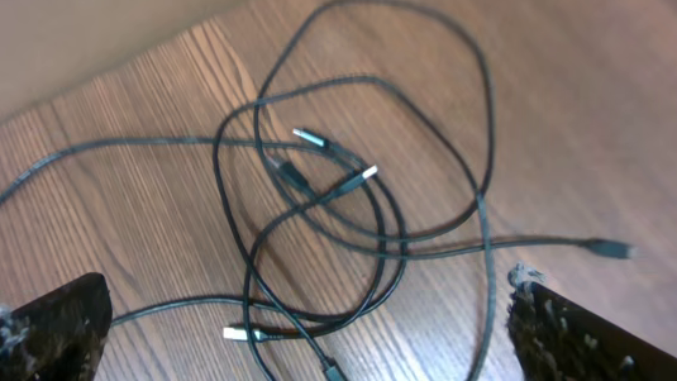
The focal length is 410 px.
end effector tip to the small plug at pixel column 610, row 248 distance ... 32.4 cm.
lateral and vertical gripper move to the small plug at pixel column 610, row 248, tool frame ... Right: 23.1 cm; down: 13.4 cm.
